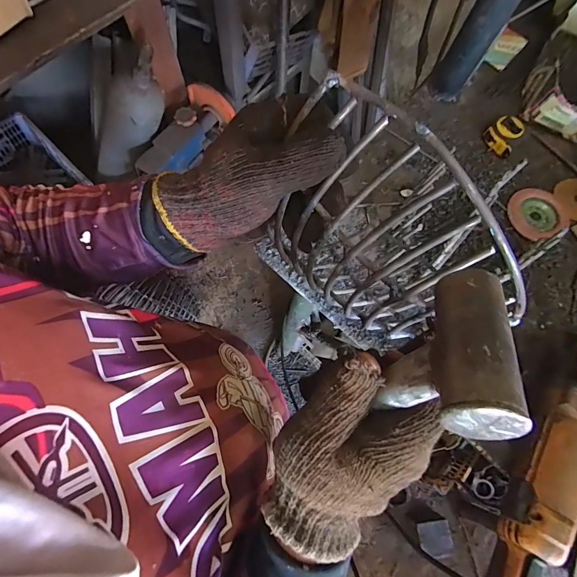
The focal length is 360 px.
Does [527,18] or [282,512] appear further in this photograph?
[527,18]

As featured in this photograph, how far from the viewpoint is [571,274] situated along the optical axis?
533 millimetres

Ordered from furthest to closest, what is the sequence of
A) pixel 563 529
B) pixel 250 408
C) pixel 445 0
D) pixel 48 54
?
pixel 445 0, pixel 48 54, pixel 563 529, pixel 250 408

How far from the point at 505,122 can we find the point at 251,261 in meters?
1.012

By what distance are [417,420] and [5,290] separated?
0.784 ft

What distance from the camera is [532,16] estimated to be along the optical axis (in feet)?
2.148

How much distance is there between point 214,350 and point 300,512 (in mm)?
167

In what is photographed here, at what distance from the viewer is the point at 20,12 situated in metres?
0.750

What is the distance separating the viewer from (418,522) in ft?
3.587

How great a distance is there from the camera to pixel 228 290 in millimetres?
1424

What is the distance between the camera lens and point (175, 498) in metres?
0.231

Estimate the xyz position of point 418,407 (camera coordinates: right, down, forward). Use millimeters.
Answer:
(69, 64, 194)

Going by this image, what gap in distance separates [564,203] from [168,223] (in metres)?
0.587

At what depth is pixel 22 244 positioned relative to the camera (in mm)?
283

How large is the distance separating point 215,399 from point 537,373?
416 mm

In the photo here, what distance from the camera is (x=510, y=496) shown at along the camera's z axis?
395 millimetres

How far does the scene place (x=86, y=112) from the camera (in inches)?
57.36

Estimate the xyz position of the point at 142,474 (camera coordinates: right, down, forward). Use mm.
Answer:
(-92, 118, 221)

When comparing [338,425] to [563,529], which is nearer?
[338,425]

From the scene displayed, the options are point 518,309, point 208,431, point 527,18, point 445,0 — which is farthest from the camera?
point 445,0

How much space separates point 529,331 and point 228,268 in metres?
1.118

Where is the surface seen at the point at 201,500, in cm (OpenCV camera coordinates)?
(-6.3, 15.2, 25.2)

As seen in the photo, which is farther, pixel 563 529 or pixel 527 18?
pixel 527 18
